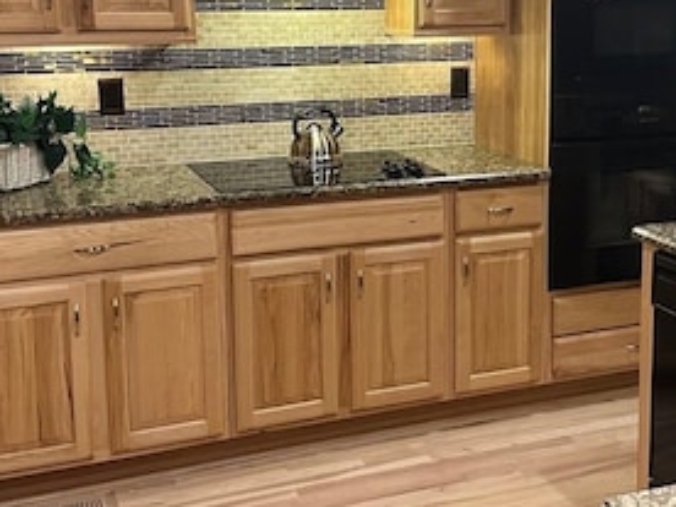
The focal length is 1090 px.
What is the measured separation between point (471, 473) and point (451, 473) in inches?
2.4

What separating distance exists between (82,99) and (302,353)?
1.14 m

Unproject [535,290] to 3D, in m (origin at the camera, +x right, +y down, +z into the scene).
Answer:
(0.70, 0.13, 3.81)

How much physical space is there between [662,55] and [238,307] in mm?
1719

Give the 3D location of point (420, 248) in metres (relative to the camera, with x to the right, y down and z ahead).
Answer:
(0.28, -0.02, 3.63)

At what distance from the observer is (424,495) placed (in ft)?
11.0

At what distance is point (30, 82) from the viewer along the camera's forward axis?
3671 mm

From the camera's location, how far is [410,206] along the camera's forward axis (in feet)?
11.7

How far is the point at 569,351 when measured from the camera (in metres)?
3.91

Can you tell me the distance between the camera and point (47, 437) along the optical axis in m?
3.38

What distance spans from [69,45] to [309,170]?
85 cm

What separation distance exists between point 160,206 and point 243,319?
452mm

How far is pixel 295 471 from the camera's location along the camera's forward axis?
3.57 m

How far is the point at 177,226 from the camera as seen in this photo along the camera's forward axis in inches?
132

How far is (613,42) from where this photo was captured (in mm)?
3674

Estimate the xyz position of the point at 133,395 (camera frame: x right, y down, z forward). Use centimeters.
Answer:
(-61, 43, 343)

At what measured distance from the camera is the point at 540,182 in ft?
12.2

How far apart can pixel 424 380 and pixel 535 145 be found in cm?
90
